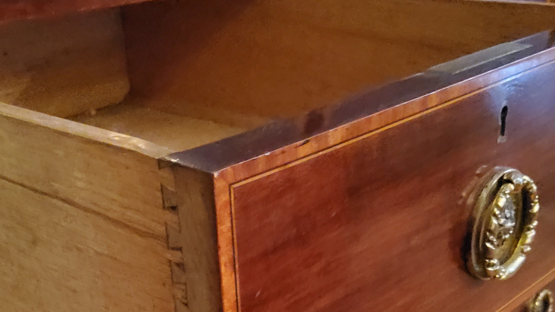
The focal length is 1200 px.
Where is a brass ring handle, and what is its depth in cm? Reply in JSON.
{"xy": [502, 224], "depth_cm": 83.8}
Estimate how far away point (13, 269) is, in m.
0.762
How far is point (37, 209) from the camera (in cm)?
72.0
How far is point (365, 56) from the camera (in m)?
1.013
